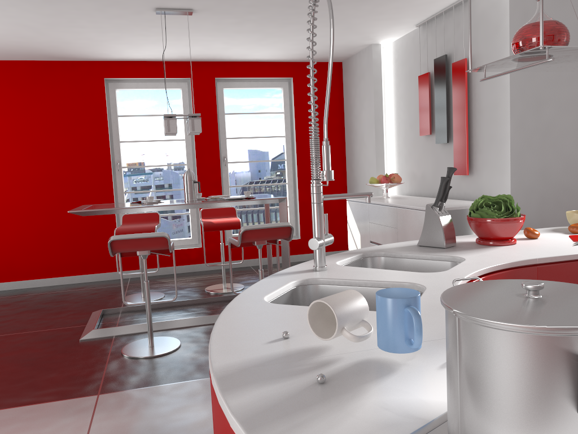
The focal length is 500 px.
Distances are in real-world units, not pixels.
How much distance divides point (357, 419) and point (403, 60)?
5276mm

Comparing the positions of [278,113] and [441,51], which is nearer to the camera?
[441,51]

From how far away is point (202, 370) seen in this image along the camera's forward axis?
10.3 ft

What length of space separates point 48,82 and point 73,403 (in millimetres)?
4223

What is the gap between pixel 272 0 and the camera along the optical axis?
4064 millimetres

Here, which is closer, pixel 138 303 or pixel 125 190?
pixel 138 303

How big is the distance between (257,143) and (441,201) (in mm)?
4680

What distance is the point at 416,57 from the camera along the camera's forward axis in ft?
17.0

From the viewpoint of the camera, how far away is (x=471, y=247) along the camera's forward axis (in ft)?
6.65

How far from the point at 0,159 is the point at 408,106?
4612 millimetres

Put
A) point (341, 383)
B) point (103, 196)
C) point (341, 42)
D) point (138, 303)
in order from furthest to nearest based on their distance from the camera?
point (103, 196), point (341, 42), point (138, 303), point (341, 383)

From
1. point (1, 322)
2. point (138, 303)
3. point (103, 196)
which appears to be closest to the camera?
point (138, 303)

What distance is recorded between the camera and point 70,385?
302 centimetres

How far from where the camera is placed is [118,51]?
548 cm

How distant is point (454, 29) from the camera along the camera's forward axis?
4424 millimetres

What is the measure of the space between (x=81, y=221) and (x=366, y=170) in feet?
11.4

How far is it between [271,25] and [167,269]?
3183mm

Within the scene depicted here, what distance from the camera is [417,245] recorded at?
83.8 inches

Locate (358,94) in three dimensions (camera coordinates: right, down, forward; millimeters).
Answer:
(854, -1517, 6186)

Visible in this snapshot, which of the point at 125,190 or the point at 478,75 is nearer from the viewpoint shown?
the point at 478,75

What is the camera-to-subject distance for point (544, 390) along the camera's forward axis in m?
0.46

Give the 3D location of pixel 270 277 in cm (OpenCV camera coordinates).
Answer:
(-6, 20, 165)

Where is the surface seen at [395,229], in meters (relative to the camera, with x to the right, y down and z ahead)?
(0.94, 0.11, 4.42)
